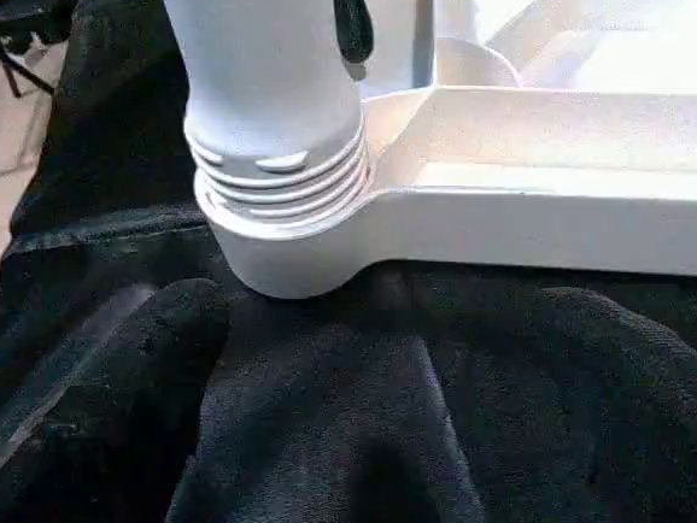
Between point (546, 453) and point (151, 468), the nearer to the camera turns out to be point (151, 468).
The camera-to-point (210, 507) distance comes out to 12.5 centimetres.
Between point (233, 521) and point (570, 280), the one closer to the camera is point (233, 521).
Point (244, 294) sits 16.7 centimetres from the camera.
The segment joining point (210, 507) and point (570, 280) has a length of 12.9 centimetres.
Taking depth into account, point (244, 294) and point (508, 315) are 8.9 centimetres apart.
